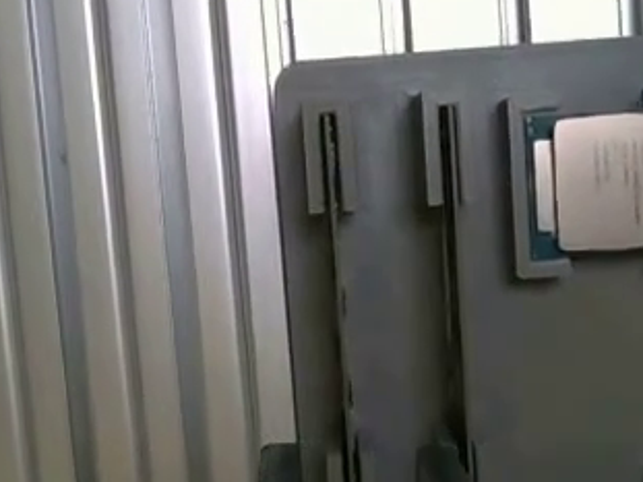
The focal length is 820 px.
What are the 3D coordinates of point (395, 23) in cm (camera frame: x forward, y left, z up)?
(27.5, -2.5, 7.3)

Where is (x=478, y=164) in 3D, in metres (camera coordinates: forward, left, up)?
(0.268, -0.051, 0.025)

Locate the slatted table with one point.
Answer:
(108, 257)

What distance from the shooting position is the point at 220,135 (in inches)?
10.87

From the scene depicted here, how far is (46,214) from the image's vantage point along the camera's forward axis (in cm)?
27.7

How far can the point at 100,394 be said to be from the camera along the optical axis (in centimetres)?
28.0

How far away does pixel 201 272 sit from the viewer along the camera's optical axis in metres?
0.278

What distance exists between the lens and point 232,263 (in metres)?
0.278

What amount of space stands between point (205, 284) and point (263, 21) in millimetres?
91

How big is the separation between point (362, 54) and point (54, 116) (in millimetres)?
107

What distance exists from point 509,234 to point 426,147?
0.047m

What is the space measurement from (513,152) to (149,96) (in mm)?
122

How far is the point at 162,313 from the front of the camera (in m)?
0.279

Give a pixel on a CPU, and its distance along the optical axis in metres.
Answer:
(617,181), 0.257 metres

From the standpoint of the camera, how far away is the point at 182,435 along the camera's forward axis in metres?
0.281

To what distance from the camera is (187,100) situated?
0.275 metres
